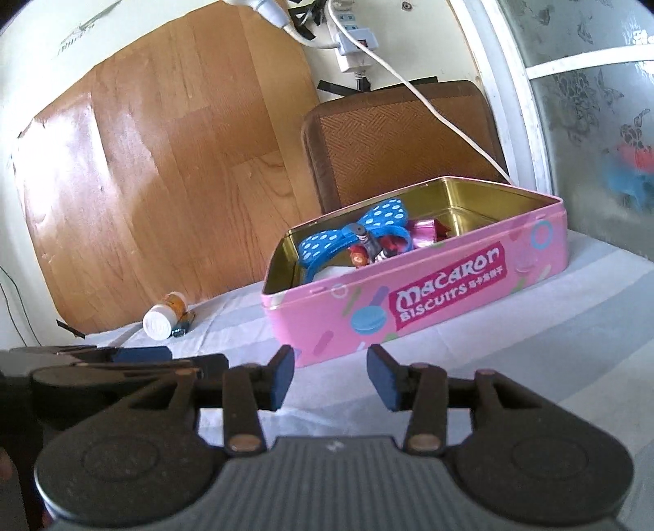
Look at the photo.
The camera is separated from the point at (551, 186) by 45.3 cm.
The segment joining the point at (449, 253) and the point at (420, 353) has a length of 7.8 cm.
Comparing the point at (578, 226) and the point at (420, 353), the smaller distance from the camera belongs to the point at (420, 353).
The point at (514, 324) is at a depth of 20.5 cm.
